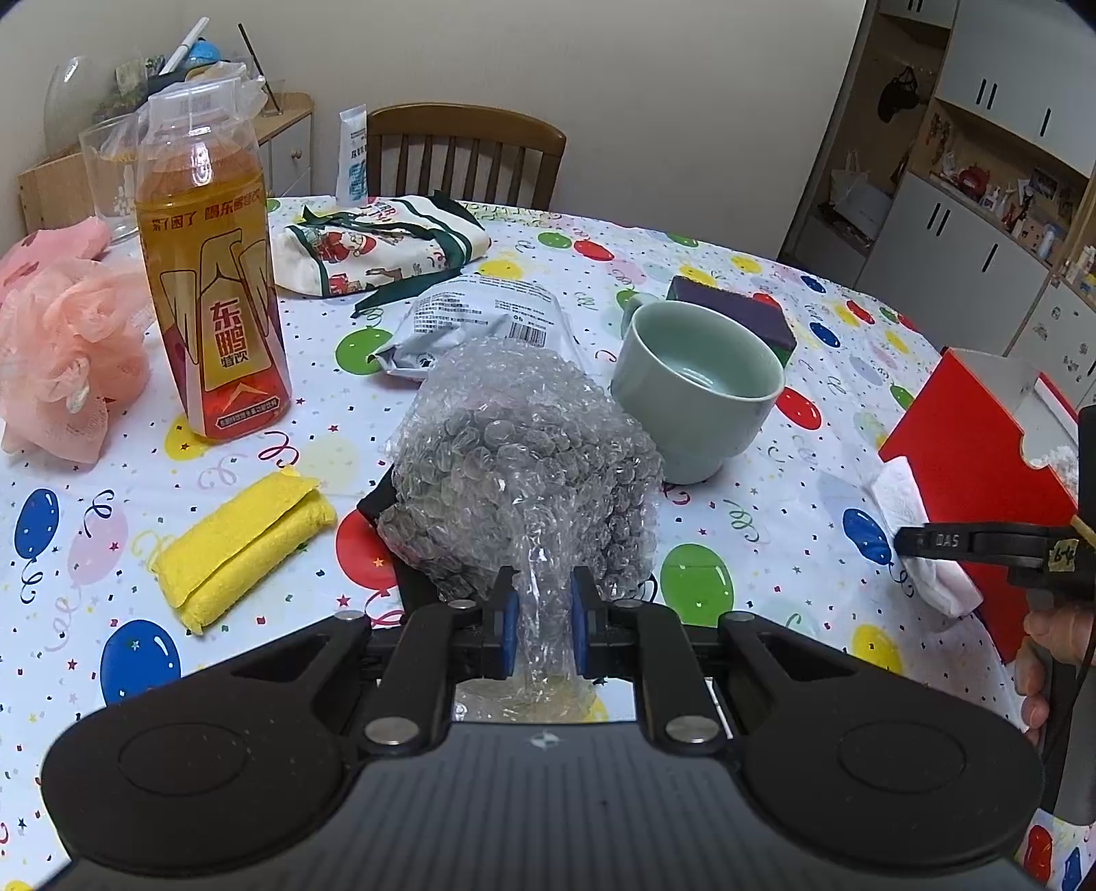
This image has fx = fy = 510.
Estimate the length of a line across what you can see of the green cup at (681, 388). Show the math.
True span ≈ 7.9 cm
Edges: (620, 352), (756, 434)
Span in the image = √((756 - 620)² + (434 - 352)²) = 159 px
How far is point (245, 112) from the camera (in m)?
0.16
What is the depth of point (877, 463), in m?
0.33
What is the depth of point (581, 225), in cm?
52.0
